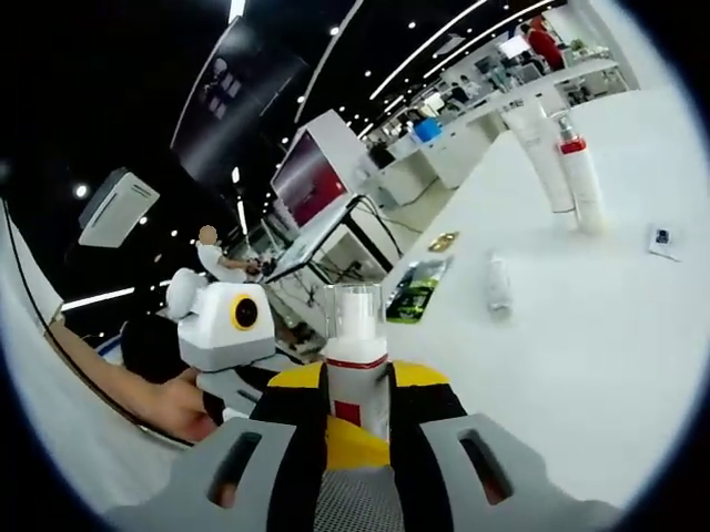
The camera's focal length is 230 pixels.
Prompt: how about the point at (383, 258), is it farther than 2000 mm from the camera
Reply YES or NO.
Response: NO

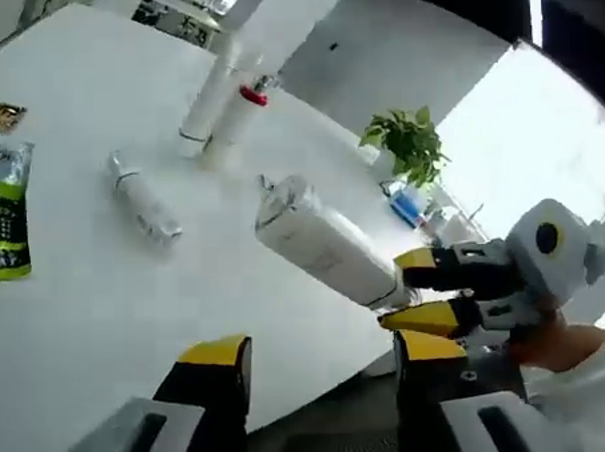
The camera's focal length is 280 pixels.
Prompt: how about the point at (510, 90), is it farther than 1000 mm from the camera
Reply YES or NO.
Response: YES

